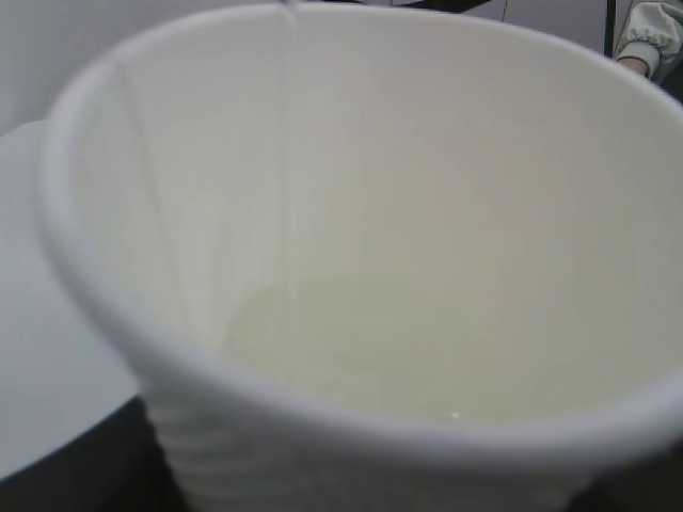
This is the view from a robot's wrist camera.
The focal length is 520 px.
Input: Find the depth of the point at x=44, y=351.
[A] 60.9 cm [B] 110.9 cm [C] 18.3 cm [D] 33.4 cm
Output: D
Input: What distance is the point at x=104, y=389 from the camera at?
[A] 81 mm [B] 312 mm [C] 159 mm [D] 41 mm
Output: B
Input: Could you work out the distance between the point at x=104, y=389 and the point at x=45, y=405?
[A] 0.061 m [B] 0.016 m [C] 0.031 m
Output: C
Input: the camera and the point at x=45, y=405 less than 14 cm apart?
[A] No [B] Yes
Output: A
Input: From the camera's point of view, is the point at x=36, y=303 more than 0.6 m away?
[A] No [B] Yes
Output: A
